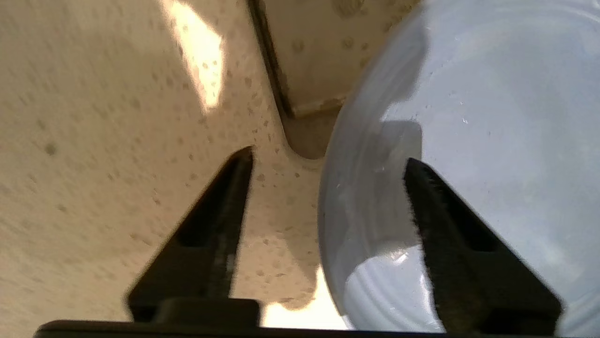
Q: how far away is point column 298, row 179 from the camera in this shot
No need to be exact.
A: roughly 14 cm
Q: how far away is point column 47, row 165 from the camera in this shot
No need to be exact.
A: roughly 13 cm
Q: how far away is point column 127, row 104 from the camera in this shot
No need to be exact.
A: roughly 13 cm
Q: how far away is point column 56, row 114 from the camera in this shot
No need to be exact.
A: roughly 12 cm
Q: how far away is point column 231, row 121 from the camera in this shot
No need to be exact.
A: roughly 13 cm
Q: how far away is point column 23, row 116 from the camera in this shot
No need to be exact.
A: roughly 12 cm
